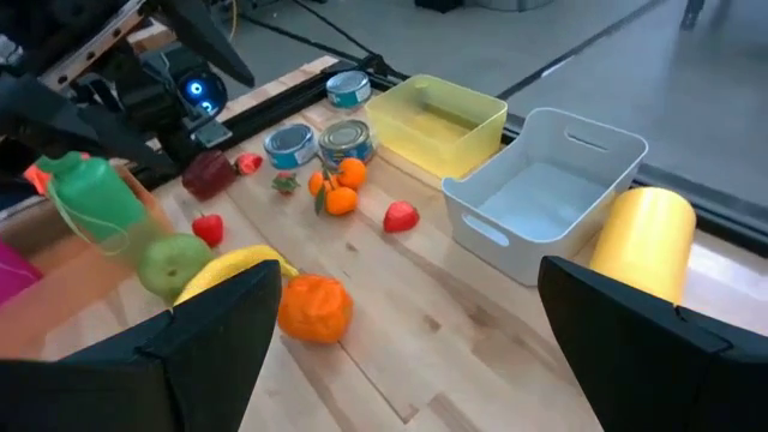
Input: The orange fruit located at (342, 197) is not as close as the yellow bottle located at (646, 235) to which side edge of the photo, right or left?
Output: Right
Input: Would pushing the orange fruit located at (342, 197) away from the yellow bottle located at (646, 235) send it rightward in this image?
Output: No
